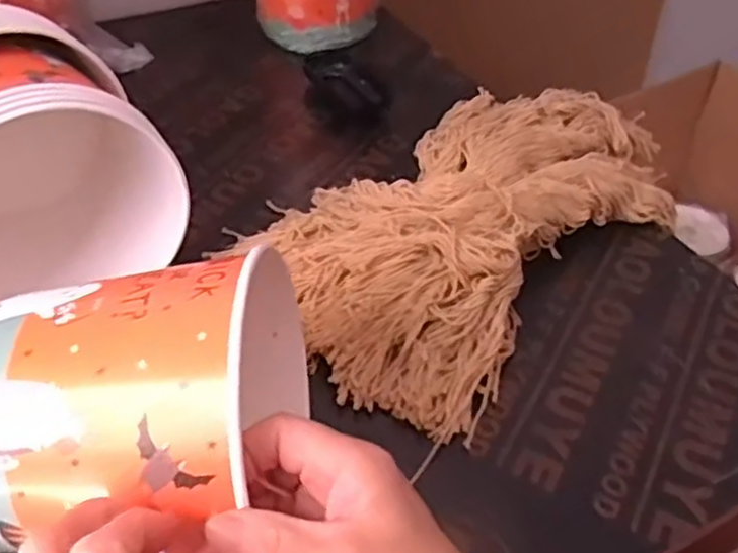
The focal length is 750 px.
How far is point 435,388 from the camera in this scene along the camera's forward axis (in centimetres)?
47.6

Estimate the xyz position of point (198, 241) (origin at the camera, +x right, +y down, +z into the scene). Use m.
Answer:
(-0.135, -0.028, 0.595)

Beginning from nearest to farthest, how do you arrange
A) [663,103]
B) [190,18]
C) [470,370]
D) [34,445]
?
[34,445]
[470,370]
[190,18]
[663,103]

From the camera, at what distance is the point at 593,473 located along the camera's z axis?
452 mm

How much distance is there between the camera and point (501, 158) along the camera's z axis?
57.3 cm

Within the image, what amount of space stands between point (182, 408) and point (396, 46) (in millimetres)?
635

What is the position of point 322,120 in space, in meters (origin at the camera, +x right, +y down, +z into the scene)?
(-0.045, -0.152, 0.732)

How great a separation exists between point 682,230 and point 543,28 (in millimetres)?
594

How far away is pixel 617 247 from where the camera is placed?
598mm

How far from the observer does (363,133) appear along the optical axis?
28.43 inches

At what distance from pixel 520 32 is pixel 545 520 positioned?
4.576ft

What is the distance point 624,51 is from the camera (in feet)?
4.888

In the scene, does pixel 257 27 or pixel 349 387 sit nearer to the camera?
pixel 349 387

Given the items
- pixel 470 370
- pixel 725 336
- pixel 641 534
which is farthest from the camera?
pixel 725 336

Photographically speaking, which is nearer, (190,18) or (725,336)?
(725,336)

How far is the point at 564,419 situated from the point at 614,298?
0.419 feet

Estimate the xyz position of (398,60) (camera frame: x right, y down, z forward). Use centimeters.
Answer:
(3.3, -24.1, 83.9)

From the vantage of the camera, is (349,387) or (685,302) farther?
(685,302)

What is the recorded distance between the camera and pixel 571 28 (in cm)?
154.4

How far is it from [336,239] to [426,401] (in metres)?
0.142

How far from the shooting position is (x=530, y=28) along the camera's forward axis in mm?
1607

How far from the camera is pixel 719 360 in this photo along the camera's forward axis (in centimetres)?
51.7

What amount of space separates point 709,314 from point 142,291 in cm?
40.8
